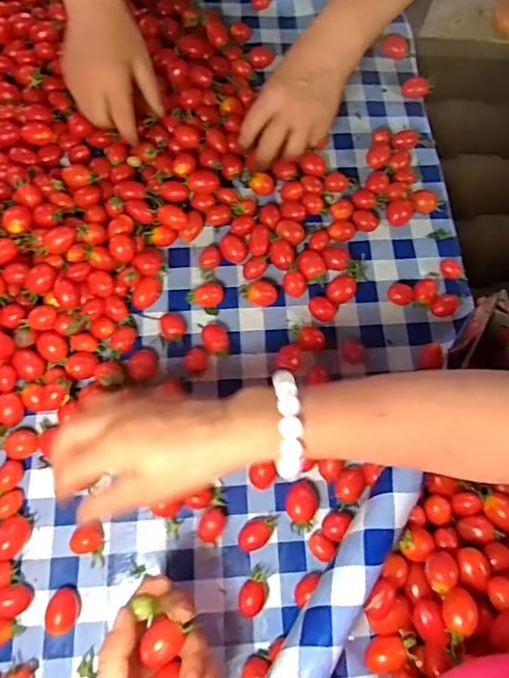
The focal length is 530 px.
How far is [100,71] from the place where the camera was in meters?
0.51

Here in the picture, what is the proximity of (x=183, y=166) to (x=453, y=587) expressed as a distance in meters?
0.45

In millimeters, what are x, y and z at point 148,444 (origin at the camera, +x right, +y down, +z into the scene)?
(-70, 69, 360)

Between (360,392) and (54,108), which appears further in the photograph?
(54,108)

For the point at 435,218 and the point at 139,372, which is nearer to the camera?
the point at 139,372

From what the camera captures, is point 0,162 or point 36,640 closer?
point 36,640

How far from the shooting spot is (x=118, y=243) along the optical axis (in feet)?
1.71

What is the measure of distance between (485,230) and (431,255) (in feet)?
0.45

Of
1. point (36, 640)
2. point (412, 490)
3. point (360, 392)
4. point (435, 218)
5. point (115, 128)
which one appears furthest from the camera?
point (435, 218)

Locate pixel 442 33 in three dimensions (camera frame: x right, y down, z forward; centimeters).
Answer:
(25.1, -40.9, 66.7)

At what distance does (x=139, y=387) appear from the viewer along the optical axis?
1.650 feet

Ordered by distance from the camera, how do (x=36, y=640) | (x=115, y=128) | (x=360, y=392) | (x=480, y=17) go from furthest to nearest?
(x=480, y=17) > (x=115, y=128) > (x=36, y=640) > (x=360, y=392)

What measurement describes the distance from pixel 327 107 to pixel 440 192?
6.82 inches

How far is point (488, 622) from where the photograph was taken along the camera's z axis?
0.40 metres

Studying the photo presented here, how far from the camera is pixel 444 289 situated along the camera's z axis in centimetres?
55.8

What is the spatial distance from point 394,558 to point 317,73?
44.4 centimetres

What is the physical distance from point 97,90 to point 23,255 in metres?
0.18

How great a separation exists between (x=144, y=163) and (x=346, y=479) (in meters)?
0.39

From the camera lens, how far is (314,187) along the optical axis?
0.58 m

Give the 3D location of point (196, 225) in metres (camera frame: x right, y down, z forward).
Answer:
(-0.062, -0.124, 0.564)

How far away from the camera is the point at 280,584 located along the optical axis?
0.47 m

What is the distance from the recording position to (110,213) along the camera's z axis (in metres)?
0.54

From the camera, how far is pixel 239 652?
1.510ft
